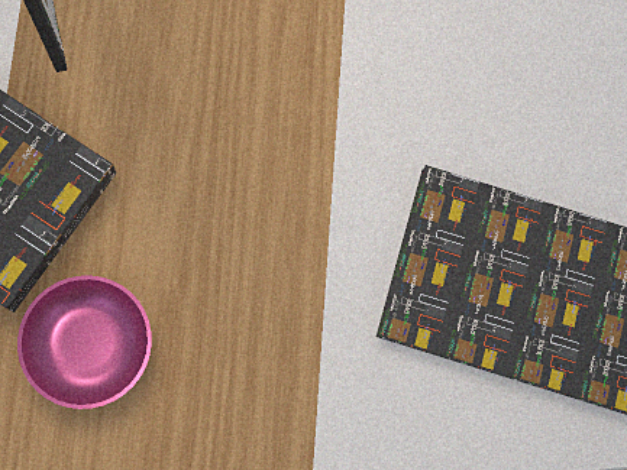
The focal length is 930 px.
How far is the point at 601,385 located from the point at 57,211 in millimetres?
442

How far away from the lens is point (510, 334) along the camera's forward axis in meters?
0.739

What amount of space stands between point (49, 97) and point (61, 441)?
10.77 inches

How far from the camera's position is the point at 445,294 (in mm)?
740

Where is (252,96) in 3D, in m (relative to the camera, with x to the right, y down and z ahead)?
(-0.050, -0.115, 0.767)

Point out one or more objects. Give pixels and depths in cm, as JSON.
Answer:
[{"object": "bowl", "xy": [84, 342], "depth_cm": 71.1}, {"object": "book", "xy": [527, 291], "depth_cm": 74.7}]

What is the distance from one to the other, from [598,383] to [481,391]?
91mm

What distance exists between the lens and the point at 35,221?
0.700 meters

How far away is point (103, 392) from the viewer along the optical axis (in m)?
0.698

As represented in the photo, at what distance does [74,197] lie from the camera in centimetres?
70.7

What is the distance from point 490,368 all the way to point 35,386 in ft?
1.133

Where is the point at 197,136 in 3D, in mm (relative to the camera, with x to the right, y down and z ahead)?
(-95, -80, 756)

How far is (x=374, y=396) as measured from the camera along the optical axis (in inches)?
28.76

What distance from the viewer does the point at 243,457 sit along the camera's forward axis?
71.1cm

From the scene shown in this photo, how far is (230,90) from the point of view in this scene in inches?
30.16
